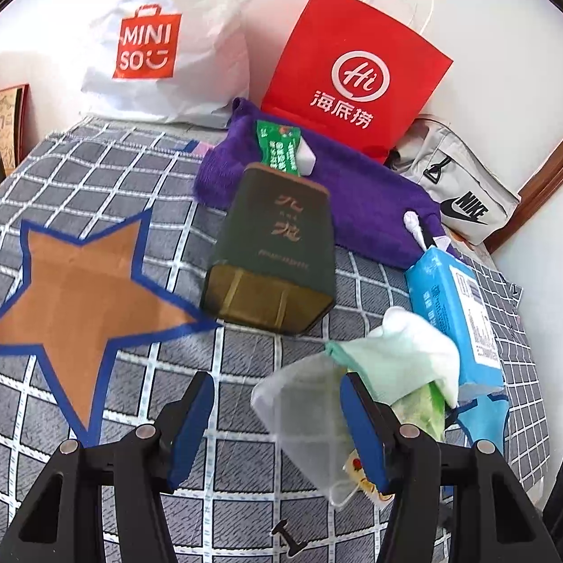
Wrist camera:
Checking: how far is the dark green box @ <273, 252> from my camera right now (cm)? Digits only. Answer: 16.1
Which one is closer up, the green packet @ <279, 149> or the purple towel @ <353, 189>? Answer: green packet
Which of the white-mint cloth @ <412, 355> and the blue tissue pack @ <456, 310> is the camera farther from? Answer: blue tissue pack
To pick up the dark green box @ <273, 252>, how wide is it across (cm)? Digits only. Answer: 7.6
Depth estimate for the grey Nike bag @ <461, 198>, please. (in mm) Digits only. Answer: 408
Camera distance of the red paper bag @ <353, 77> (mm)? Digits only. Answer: 278
